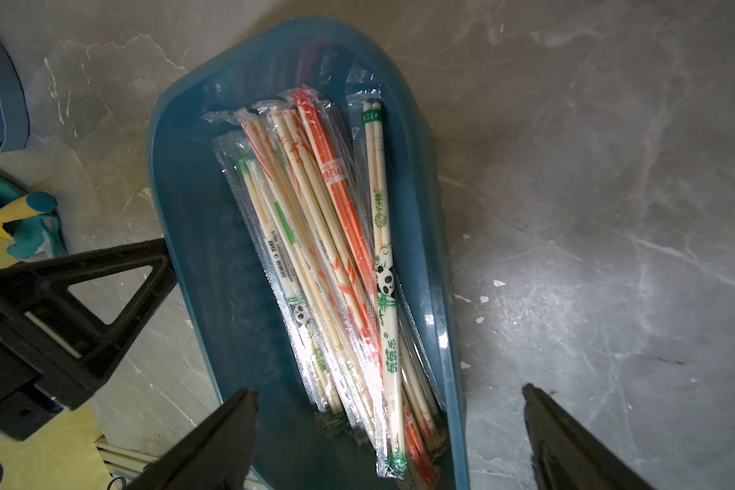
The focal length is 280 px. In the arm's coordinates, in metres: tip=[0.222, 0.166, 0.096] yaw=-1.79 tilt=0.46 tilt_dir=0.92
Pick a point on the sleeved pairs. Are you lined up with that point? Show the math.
Sleeved pairs: pixel (321, 209)
Where the gripper would land: (442, 291)
Gap right in the picture ≈ -0.069 m
Gap up in the picture ≈ 0.048 m
Picture right, in the arm's axes = (cos(yaw), sin(yaw)) = (cos(-1.79), sin(-1.79)) = (-0.217, -0.976)
Picture up, in the arm's axes = (-sin(yaw), cos(yaw)) = (0.976, -0.217)
Move = gap right × picture right + gap up × picture up = -0.069 × (-0.217, -0.976) + 0.048 × (0.976, -0.217) = (0.062, 0.057) m
Target = tip + move = (0.222, 0.166) + (0.062, 0.057) = (0.284, 0.223) m
Distance to move = √(0.062² + 0.057²) = 0.084 m
Lined up (within 0.02 m)? 0.084 ≥ 0.02, so no
